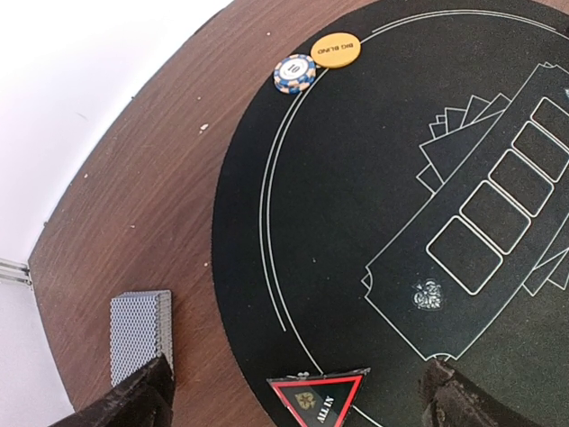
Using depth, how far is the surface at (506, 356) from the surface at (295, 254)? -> 16 cm
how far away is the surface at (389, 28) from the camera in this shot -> 25 cm
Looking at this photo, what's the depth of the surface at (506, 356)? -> 14 cm
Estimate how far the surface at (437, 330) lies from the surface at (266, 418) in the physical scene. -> 13 cm
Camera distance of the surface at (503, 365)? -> 14 cm
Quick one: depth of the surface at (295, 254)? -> 21 cm
